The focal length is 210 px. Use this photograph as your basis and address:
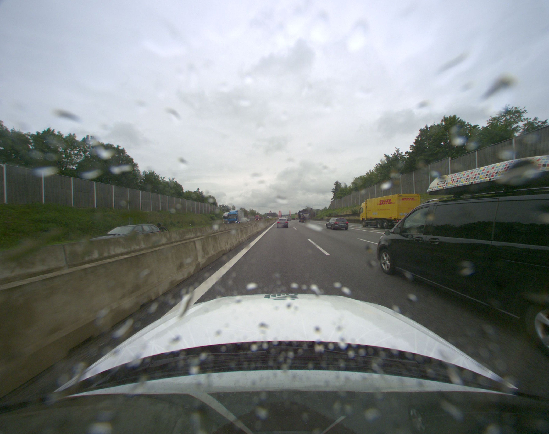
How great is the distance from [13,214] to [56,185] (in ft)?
30.5

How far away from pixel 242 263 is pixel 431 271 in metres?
4.93

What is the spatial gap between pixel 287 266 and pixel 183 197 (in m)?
81.2

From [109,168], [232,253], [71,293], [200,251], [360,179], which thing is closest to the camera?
[71,293]

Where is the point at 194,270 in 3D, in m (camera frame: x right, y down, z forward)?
(-2.36, 1.50, 5.74)

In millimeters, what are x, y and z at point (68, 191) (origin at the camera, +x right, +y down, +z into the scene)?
(-33595, -3925, 32911)

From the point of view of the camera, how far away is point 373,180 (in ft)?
201

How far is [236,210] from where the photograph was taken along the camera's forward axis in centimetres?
5704

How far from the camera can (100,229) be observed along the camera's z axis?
3046 cm

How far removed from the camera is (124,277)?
3320mm

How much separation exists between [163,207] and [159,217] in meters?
9.14

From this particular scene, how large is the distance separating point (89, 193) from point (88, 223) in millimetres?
10174

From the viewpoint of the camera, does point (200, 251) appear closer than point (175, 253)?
No

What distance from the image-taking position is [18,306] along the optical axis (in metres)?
1.99

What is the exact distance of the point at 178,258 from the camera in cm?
499

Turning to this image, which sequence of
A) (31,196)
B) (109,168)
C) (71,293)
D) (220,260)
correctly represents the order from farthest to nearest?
(109,168)
(31,196)
(220,260)
(71,293)

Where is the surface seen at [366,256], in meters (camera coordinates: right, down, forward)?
(3.31, 1.52, 7.70)

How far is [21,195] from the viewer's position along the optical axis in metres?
26.8

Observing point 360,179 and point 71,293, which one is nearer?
point 71,293

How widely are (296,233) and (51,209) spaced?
34.2 meters

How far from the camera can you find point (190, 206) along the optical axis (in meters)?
77.2

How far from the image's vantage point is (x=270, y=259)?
7444 millimetres

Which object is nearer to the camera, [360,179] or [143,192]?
[143,192]
